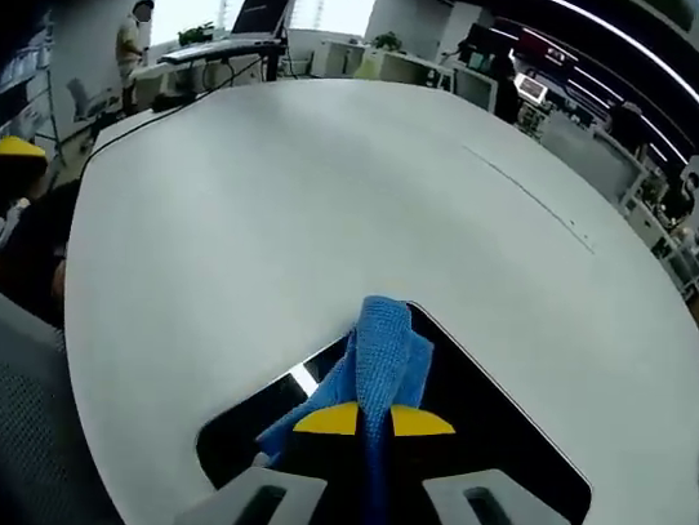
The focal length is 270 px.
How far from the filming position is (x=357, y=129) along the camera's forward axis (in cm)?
37.2

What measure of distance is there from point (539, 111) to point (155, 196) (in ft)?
12.26

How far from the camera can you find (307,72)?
3.96m

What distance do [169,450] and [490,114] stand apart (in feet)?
3.97

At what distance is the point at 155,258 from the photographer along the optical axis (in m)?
0.17

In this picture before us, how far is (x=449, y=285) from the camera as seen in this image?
19.4 centimetres

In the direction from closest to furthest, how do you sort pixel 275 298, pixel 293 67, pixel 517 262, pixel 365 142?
1. pixel 275 298
2. pixel 517 262
3. pixel 365 142
4. pixel 293 67

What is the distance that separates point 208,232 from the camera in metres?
0.19

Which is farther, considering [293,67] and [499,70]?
[293,67]

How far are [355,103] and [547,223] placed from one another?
41.0cm

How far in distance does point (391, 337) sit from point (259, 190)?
18.3 cm

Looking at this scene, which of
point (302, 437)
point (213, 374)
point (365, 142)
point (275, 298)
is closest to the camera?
point (302, 437)

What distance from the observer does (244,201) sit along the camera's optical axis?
21.8 cm

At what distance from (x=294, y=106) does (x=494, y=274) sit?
0.41m

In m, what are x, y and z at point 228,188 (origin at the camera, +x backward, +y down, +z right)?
(-0.229, -0.070, -0.112)

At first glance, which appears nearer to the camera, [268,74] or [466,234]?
[466,234]

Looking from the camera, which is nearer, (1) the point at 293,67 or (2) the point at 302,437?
(2) the point at 302,437

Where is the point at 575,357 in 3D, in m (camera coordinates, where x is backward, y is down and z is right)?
(-0.165, 0.080, 0.198)

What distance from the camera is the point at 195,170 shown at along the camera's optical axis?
24.3 centimetres

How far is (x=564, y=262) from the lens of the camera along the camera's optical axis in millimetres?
256

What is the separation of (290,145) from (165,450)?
319mm

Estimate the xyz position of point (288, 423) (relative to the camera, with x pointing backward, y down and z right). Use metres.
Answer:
(-0.107, 0.074, -0.029)

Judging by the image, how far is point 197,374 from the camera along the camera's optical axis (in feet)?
0.40
